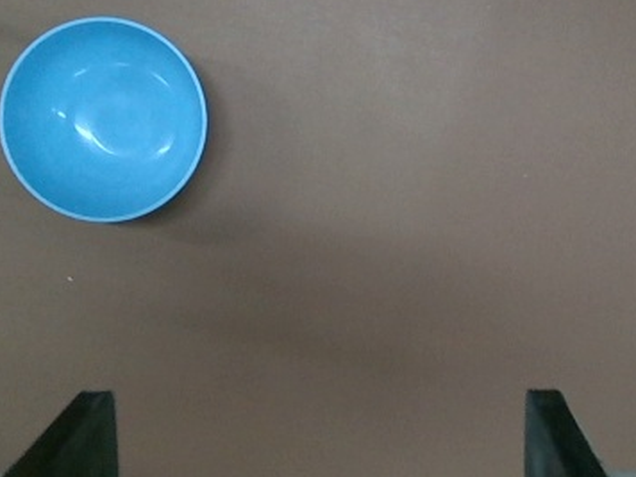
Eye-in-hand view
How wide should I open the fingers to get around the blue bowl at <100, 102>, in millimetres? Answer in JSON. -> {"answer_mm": 136}
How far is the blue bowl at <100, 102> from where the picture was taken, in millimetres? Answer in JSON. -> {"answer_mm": 497}
